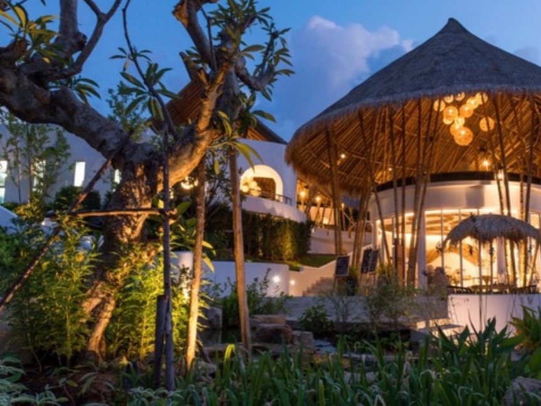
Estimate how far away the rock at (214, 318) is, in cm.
915.6
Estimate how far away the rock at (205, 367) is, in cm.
421.5
